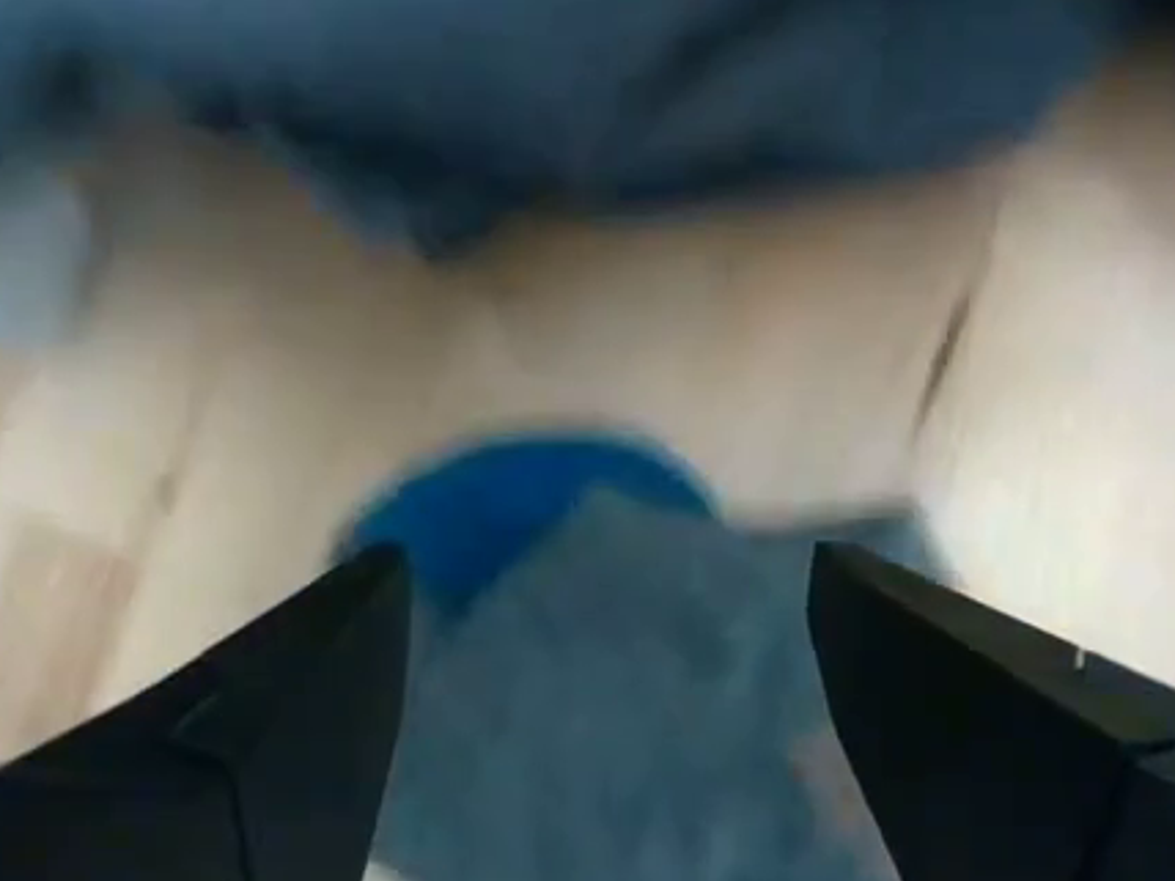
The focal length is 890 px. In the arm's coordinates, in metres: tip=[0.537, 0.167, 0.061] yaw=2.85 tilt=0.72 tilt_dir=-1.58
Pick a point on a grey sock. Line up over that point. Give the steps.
Grey sock: pixel (613, 690)
Where the gripper would land: (646, 624)
Gap right in the picture ≈ -0.006 m
Gap up in the picture ≈ -0.010 m
Picture right, in the arm's axes = (cos(yaw), sin(yaw)) = (cos(2.85), sin(2.85)) = (-0.958, 0.287)
Picture up, in the arm's axes = (-sin(yaw), cos(yaw)) = (-0.287, -0.958)
Move = gap right × picture right + gap up × picture up = -0.006 × (-0.958, 0.287) + (-0.010) × (-0.287, -0.958) = (0.009, 0.008) m
Goal = tip + move = (0.537, 0.167) + (0.009, 0.008) = (0.546, 0.175) m
Length of the move = √(0.009² + 0.008²) = 0.012 m
Lined up before moving (within 0.02 m)? 0.012 < 0.02, so yes
